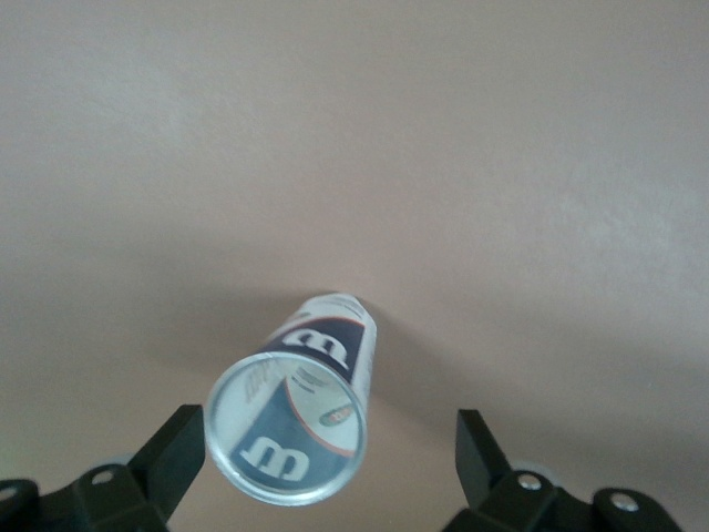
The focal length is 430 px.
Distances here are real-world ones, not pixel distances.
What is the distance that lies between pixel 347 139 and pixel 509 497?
13.23 inches

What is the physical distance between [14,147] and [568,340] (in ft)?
1.815

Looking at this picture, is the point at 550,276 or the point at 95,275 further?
the point at 95,275

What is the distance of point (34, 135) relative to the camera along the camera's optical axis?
407 millimetres

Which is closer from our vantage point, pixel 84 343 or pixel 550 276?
pixel 550 276

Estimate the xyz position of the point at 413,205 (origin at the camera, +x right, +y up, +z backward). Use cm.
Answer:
(5.0, 5.9, -38.7)

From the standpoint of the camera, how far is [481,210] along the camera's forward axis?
383 millimetres

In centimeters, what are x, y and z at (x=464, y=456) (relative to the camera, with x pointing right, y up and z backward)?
(3.5, -6.0, -13.8)

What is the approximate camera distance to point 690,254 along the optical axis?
373 mm

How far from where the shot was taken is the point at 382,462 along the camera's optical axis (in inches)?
16.32

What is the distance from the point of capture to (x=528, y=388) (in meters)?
0.396

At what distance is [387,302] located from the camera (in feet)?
1.305

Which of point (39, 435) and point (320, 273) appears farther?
point (39, 435)

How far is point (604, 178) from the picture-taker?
1.219 ft

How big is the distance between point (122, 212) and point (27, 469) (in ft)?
0.957

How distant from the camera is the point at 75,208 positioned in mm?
411

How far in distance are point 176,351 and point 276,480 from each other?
243mm

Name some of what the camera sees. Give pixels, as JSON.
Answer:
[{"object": "tennis can", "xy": [316, 388]}]
